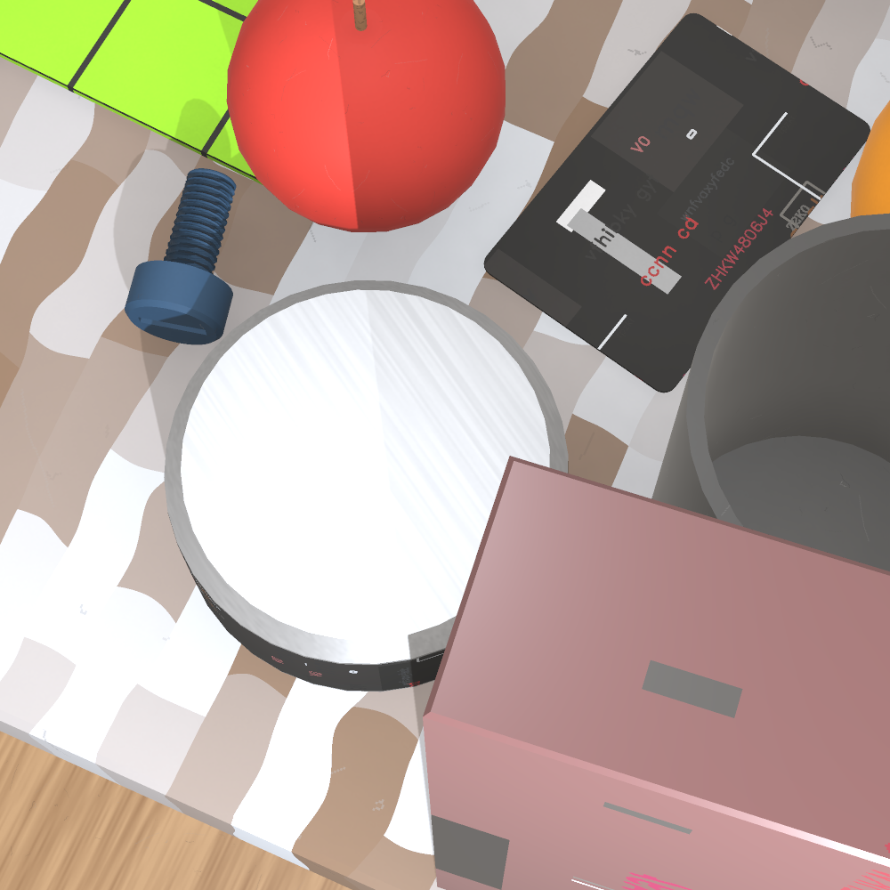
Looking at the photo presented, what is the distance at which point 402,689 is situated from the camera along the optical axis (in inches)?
17.47

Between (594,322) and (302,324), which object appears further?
(594,322)

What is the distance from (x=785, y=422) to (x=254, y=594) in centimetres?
12.4

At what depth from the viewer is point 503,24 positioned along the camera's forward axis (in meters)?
0.497

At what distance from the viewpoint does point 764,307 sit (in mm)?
370

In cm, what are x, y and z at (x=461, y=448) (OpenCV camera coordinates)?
(0.3, 0.1, 42.5)

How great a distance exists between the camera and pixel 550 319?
0.472 meters

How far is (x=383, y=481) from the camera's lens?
42.2 centimetres

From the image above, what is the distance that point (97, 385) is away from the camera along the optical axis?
467 mm

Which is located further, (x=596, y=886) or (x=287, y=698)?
(x=287, y=698)

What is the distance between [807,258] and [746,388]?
0.202 feet

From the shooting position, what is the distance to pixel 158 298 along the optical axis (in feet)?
1.475

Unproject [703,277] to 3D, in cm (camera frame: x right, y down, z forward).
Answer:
(6.0, -3.9, 47.4)

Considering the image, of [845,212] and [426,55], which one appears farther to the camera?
[845,212]

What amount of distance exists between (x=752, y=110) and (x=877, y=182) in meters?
0.069

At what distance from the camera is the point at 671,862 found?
30.3 cm

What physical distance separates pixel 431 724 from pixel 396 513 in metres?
0.160

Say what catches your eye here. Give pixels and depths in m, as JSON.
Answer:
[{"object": "bolt", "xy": [186, 273], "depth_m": 0.452}, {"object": "card", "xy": [675, 198], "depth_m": 0.481}]
